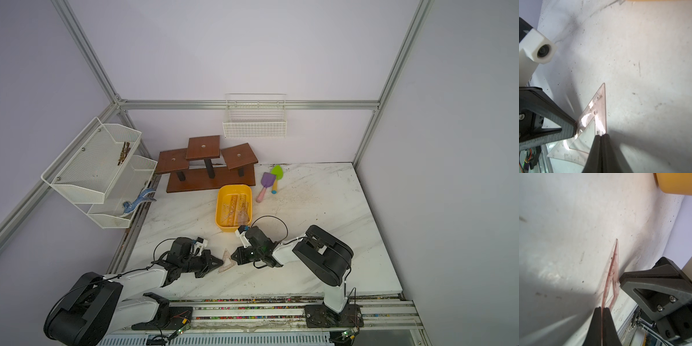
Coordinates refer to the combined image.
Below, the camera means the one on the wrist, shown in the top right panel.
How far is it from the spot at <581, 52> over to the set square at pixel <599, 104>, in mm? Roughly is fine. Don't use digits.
Seventy-six millimetres.
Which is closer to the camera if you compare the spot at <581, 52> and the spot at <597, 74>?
The spot at <597, 74>.
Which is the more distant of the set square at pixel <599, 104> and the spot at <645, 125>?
The set square at pixel <599, 104>.
